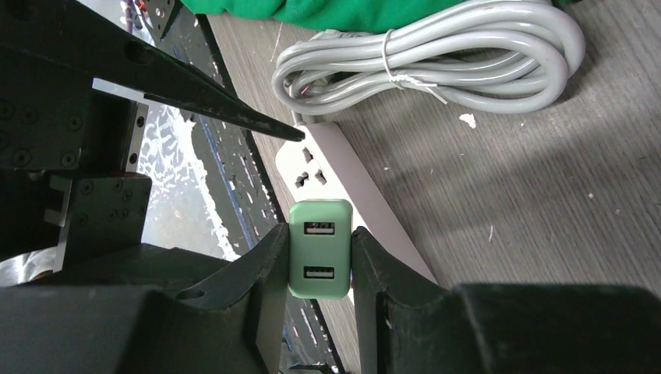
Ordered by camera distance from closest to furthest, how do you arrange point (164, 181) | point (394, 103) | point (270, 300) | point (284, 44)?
point (270, 300) < point (394, 103) < point (284, 44) < point (164, 181)

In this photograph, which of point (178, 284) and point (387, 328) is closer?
point (387, 328)

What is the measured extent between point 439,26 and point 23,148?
0.169 meters

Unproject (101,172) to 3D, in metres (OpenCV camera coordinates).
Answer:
(-0.109, -0.009, 0.162)

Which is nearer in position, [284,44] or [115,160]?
[115,160]

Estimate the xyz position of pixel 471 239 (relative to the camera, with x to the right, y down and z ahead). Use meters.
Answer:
(0.085, 0.029, 0.198)

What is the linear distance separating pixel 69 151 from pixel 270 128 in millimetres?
79

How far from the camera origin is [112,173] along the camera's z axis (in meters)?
0.164

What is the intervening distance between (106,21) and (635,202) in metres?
0.217

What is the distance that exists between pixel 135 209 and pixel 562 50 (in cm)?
20.5

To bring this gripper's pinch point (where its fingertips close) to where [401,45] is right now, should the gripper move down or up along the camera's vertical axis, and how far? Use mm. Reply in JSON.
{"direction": "up", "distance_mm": 92}

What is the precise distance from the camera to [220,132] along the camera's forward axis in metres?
0.371

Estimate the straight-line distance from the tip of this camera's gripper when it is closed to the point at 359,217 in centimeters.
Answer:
6.9

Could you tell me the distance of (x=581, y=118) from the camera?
15.0cm

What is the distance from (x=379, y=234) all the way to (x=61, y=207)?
16.5cm

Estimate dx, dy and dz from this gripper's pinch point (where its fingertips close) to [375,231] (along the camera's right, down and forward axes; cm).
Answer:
(3.4, 0.8, 6.3)

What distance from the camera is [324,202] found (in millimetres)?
135

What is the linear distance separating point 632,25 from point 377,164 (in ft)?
0.461

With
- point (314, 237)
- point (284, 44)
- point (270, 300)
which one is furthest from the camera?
point (284, 44)

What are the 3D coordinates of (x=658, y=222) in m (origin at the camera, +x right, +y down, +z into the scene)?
(0.139, 0.013, 0.140)

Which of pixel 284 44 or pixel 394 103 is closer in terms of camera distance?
pixel 394 103

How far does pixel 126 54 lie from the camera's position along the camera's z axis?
11.7 cm

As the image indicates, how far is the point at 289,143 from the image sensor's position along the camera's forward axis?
9.71 inches

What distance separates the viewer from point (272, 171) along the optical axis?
31.8 cm

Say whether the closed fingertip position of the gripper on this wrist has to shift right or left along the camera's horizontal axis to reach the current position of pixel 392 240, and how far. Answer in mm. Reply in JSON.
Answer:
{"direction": "right", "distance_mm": 45}

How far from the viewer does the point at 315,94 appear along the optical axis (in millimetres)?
237

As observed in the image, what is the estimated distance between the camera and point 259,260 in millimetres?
99
